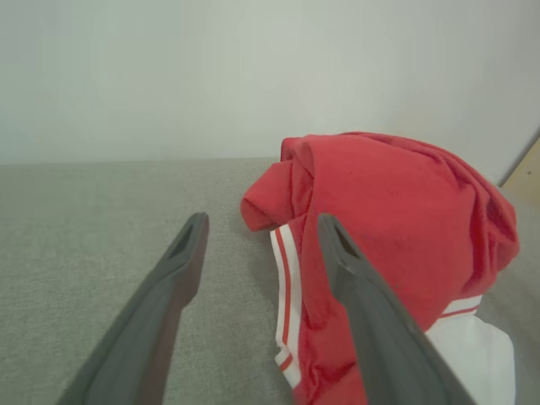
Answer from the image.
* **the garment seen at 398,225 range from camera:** 17.1cm
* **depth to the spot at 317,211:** 17.3cm
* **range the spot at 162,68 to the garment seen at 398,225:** 43.7cm
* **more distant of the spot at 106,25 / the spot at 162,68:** The spot at 162,68
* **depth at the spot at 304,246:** 17.2cm
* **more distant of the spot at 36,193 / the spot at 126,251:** The spot at 36,193
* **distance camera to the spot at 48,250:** 18.7cm
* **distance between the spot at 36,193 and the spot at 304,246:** 25.1cm
